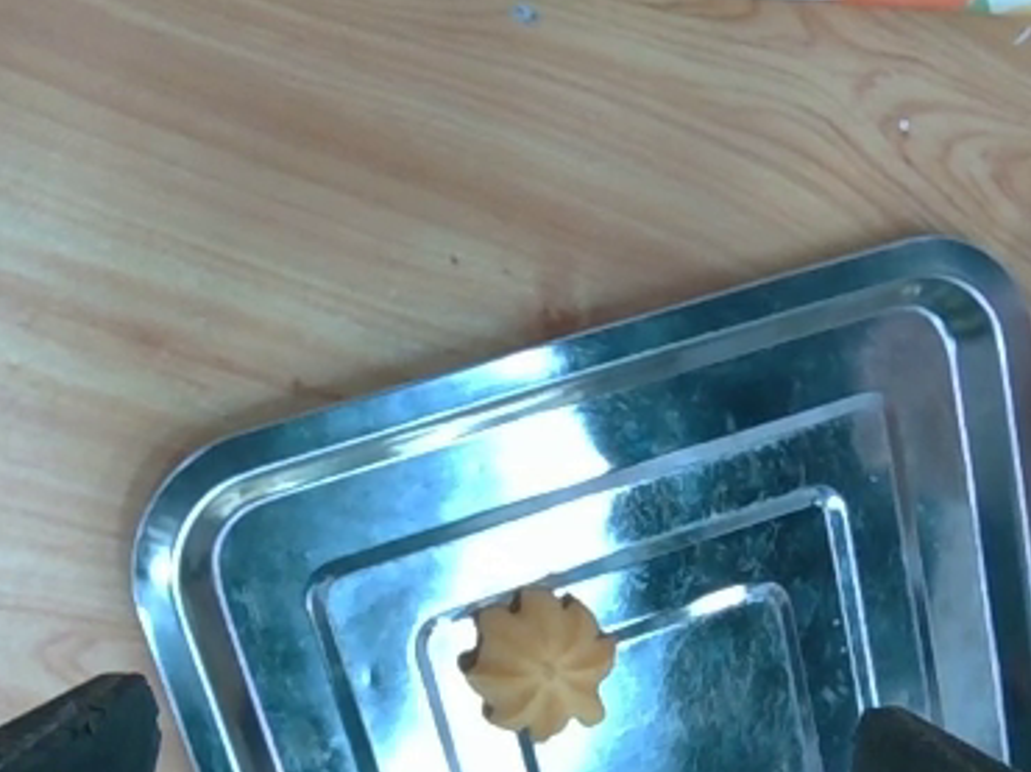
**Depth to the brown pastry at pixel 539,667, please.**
Approx. 33.1 centimetres.

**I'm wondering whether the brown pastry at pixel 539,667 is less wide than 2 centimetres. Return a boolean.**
False

